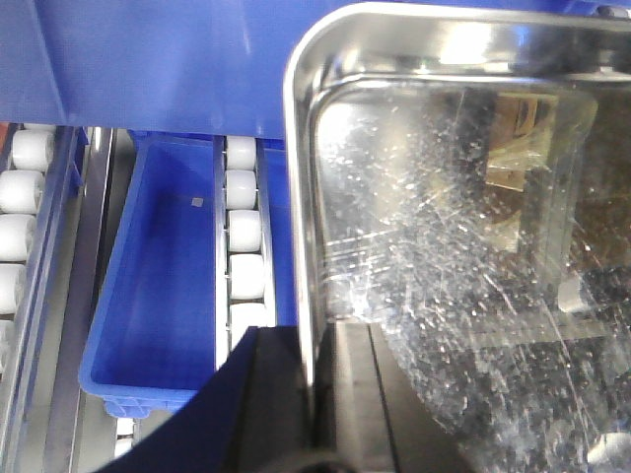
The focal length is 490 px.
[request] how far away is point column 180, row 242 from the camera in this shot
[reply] 80.2 centimetres
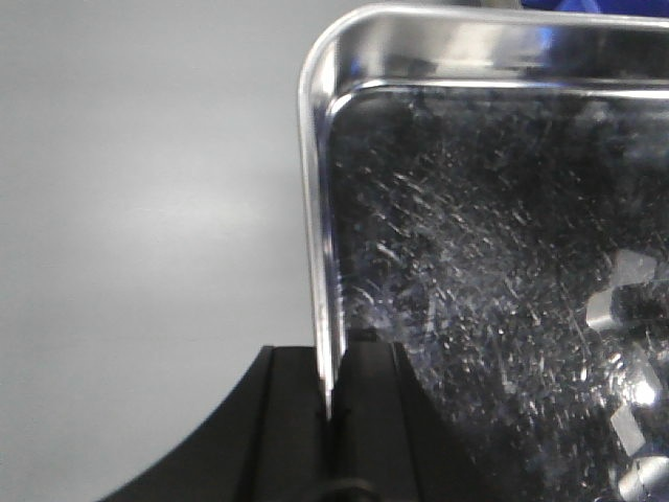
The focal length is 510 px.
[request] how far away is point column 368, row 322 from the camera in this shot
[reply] 13.9 centimetres
